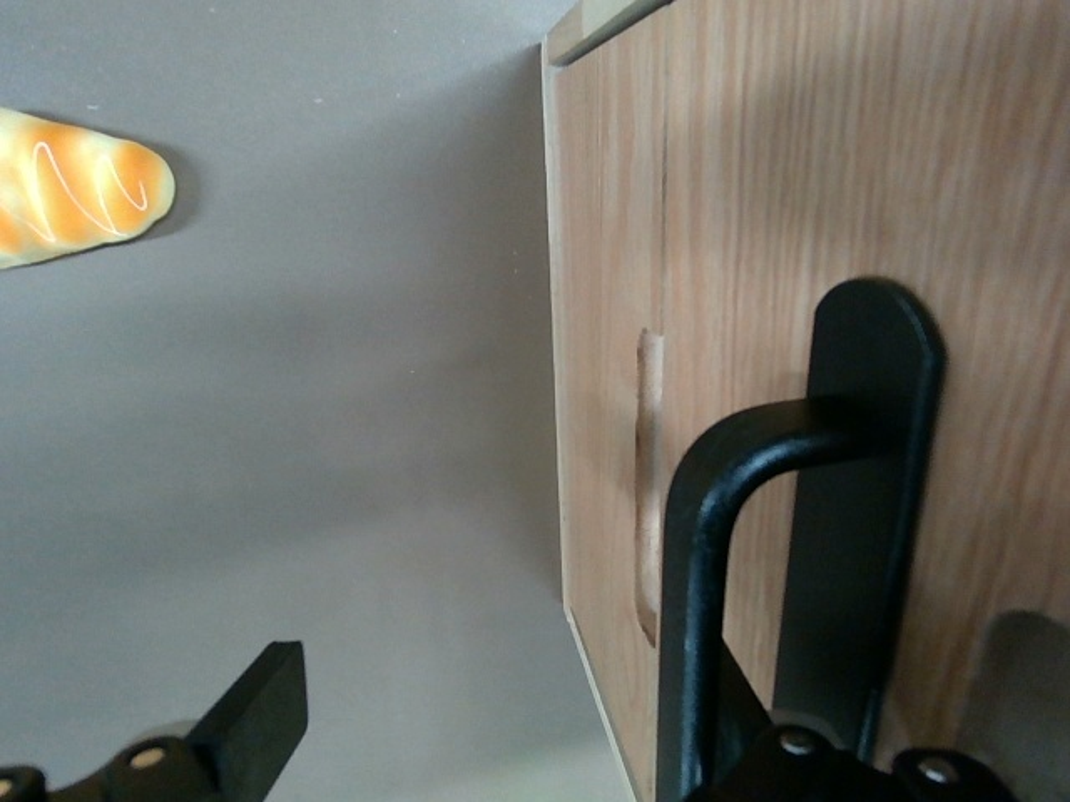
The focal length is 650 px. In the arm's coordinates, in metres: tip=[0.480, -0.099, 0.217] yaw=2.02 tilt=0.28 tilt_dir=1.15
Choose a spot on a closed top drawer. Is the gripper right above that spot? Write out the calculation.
Closed top drawer: at (803, 201)
Spot straight below the gripper: (444, 364)
Error right in the picture ≈ 0.062 m
Error up in the picture ≈ 0.100 m
Picture right, in the arm's axes = (cos(yaw), sin(yaw)) = (cos(2.02), sin(2.02)) = (-0.434, 0.901)
Picture up, in the arm's axes = (-sin(yaw), cos(yaw)) = (-0.901, -0.434)
Move = error right × picture right + error up × picture up = 0.062 × (-0.434, 0.901) + 0.100 × (-0.901, -0.434) = (-0.117, 0.012) m
New position = tip + move = (0.480, -0.099) + (-0.117, 0.012) = (0.363, -0.087) m
Length of the move = √((-0.117)² + 0.012²) = 0.118 m
Lined up (within 0.02 m)? 0.118 ≥ 0.02, so no
